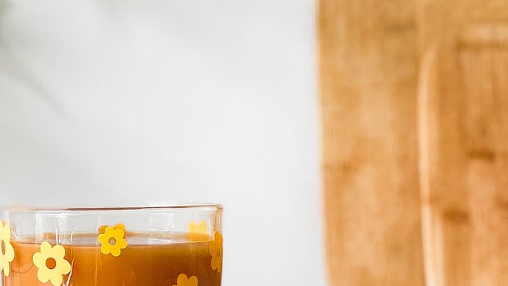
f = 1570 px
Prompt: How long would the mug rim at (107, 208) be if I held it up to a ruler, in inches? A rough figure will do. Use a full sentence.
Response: The physical length of the mug rim at (107, 208) comes to roughly 4 in.

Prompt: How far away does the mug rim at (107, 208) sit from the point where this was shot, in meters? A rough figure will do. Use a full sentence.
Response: In camera coordinates, the mug rim at (107, 208) has a depth of 0.78 m.

